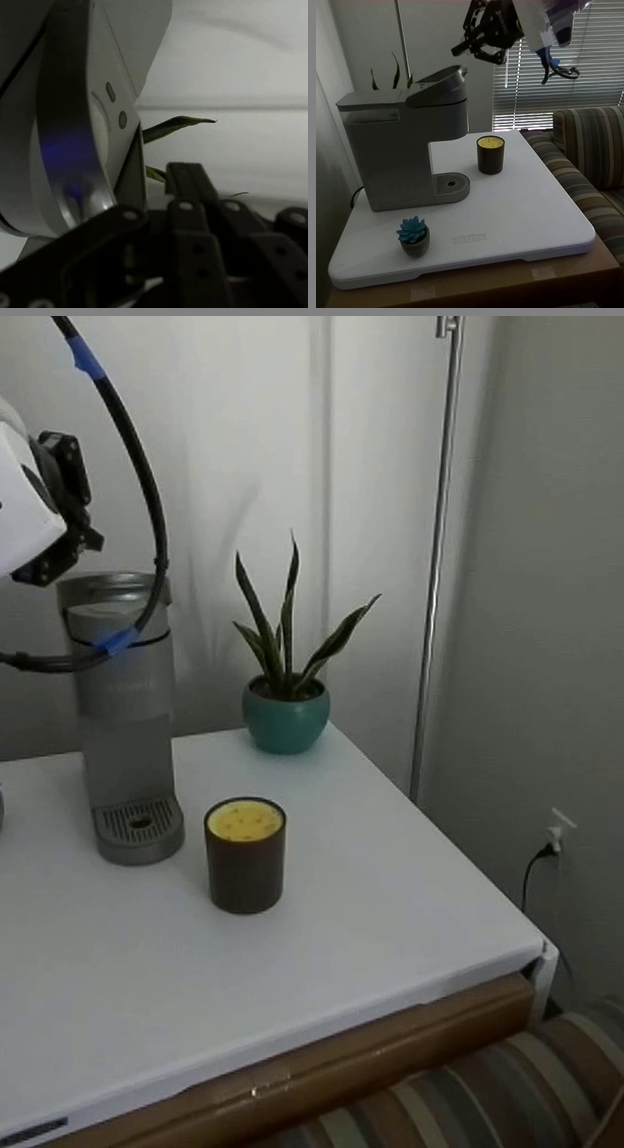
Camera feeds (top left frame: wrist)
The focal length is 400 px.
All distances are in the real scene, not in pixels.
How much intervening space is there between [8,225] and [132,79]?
0.558 feet

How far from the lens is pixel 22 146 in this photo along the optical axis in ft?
0.639

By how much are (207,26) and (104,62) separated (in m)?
0.447

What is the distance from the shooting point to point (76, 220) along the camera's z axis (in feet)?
0.620

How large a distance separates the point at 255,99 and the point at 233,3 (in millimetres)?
209

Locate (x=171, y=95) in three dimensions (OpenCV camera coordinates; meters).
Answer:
(0.034, -0.119, 0.817)

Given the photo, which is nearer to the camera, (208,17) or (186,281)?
(186,281)

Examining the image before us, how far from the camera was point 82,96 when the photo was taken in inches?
7.73

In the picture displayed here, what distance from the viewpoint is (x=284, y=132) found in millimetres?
820

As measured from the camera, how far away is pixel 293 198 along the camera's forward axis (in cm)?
100.0

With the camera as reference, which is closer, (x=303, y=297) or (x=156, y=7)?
(x=303, y=297)

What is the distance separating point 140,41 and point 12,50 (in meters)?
0.136

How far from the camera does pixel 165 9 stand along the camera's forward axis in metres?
0.389

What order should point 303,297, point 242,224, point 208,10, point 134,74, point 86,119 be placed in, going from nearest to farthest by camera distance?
point 303,297 < point 242,224 < point 86,119 < point 134,74 < point 208,10

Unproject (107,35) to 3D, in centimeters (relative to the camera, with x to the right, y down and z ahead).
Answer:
(-3.3, -8.4, 27.7)

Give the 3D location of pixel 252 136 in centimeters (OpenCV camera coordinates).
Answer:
(20.4, -3.8, 85.3)

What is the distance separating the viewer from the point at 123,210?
121 mm

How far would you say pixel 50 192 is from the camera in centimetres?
20.4

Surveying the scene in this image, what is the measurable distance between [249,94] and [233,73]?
0.060 meters

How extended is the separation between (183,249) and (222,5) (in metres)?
0.591

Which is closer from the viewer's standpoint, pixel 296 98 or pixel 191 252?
pixel 191 252

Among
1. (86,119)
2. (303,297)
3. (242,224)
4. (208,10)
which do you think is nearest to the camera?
(303,297)

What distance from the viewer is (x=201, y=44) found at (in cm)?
69.5
